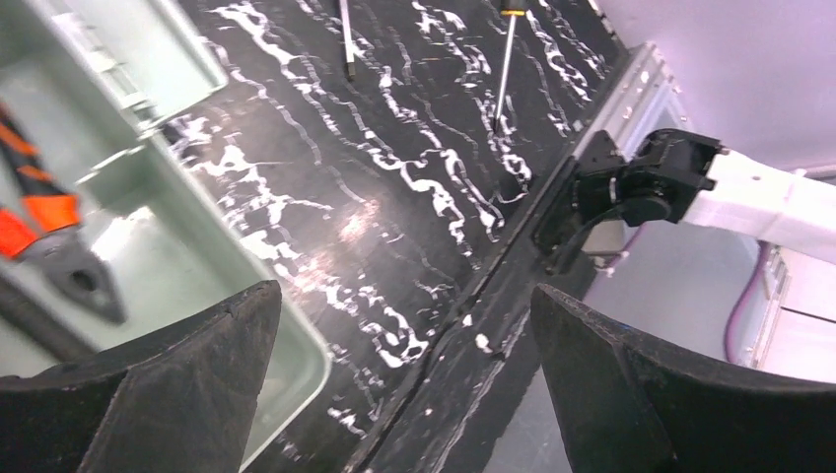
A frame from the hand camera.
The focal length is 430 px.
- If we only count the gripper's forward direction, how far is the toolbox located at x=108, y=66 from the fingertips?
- 11.3 cm more.
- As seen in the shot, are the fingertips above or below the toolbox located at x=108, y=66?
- In the shot, the fingertips are below the toolbox located at x=108, y=66.
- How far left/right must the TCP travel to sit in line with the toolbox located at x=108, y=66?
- Estimate: 14.3 cm to the left.
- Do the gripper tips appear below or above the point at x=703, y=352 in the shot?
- In the shot, the gripper tips are above the point at x=703, y=352.
